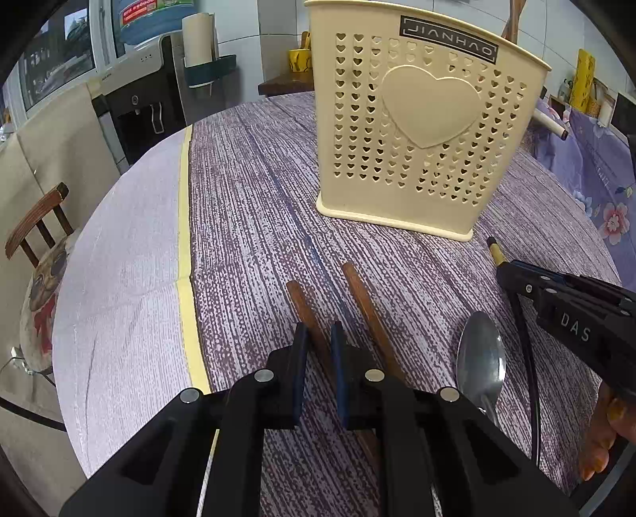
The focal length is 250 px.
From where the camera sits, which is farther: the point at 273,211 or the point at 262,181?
the point at 262,181

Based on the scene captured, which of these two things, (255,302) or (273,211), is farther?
(273,211)

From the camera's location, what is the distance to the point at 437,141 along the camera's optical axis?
4.64 inches

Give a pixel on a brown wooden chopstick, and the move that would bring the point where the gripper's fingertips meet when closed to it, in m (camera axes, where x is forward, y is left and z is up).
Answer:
(306,308), offset (0.009, 0.007, 0.011)

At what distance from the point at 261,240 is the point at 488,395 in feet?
0.584

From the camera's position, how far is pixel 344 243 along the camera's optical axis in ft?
0.553

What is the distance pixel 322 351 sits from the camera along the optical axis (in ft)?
0.406

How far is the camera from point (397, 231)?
0.581 ft

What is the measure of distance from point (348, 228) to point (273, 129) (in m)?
0.222

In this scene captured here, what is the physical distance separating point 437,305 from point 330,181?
110mm

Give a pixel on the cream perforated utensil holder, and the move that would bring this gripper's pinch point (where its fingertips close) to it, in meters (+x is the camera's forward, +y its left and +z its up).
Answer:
[421, 119], offset (-0.021, -0.058, 0.117)

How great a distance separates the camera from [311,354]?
0.123m

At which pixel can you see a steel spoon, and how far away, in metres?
(480, 357), 0.101 metres

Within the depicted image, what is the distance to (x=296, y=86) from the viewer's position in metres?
0.585

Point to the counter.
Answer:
(254, 190)

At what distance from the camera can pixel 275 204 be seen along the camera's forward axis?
19.7 centimetres

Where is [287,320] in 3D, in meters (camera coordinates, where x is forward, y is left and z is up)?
(0.135, 0.018, -0.030)

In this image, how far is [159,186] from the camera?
0.738 ft

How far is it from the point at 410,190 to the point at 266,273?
112 millimetres

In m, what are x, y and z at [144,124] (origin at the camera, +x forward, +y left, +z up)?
(0.531, 0.559, 0.459)
